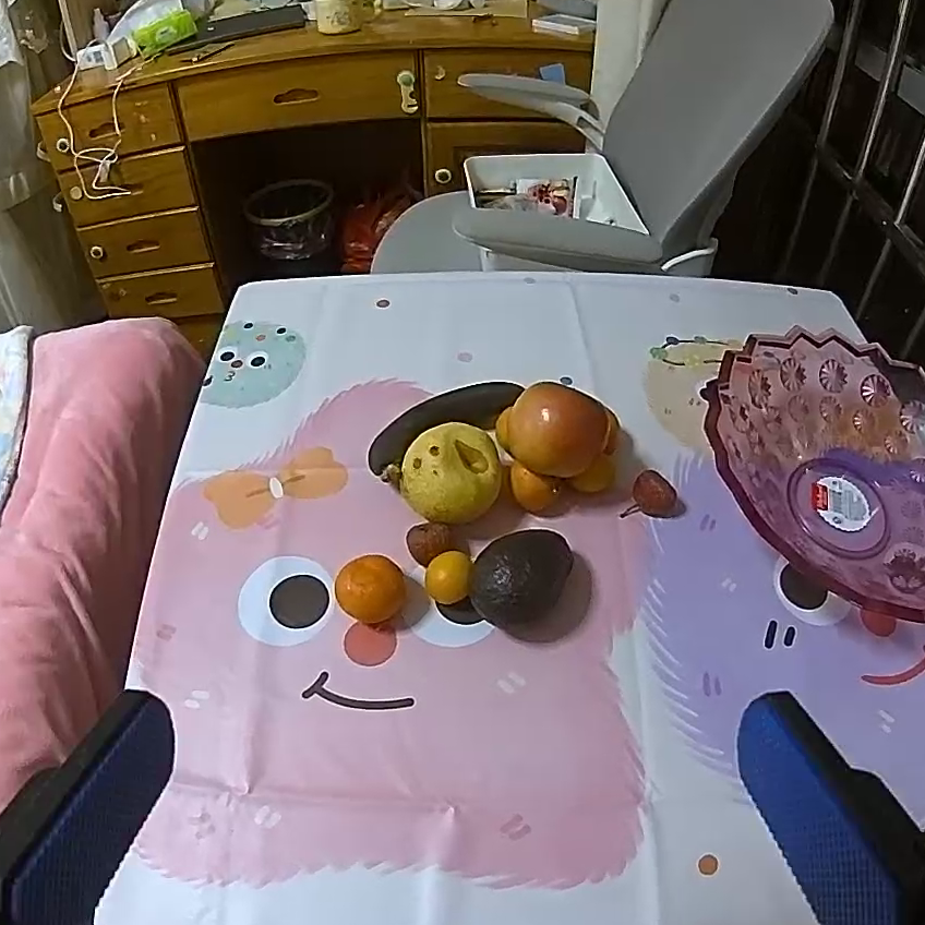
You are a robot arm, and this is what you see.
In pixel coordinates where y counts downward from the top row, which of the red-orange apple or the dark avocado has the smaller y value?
the red-orange apple
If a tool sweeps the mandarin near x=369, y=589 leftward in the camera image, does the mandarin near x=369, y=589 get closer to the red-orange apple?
no
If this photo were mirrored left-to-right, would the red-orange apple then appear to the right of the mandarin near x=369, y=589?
no
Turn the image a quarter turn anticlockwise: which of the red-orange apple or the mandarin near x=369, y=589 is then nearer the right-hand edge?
the mandarin
